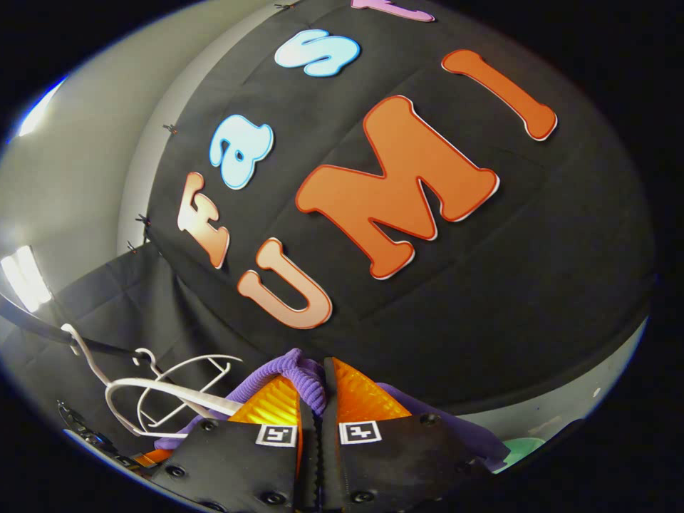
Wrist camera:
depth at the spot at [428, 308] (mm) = 528
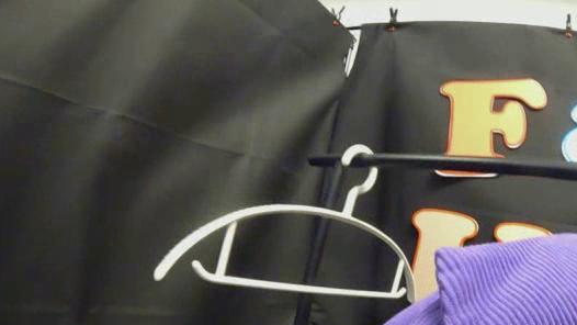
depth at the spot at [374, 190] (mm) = 899
